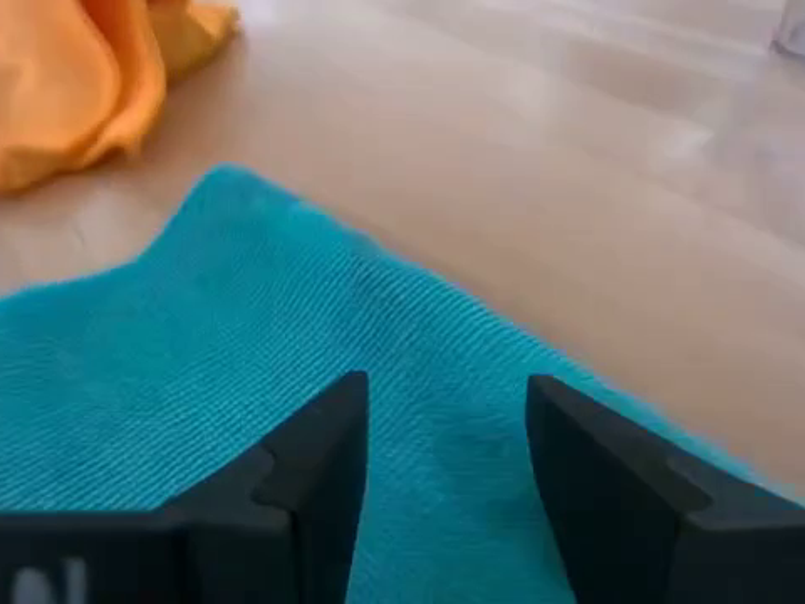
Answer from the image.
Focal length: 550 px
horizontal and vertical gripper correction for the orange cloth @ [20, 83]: 0.18m left, 0.06m up
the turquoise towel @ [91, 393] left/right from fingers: 0.10m left
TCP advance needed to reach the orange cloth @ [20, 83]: 0.16m
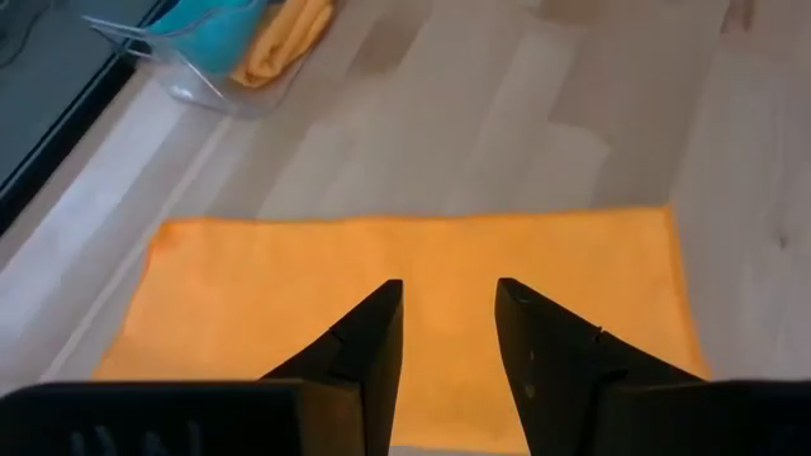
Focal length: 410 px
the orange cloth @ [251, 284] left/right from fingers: 0.13m left
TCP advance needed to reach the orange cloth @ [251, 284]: 0.18m
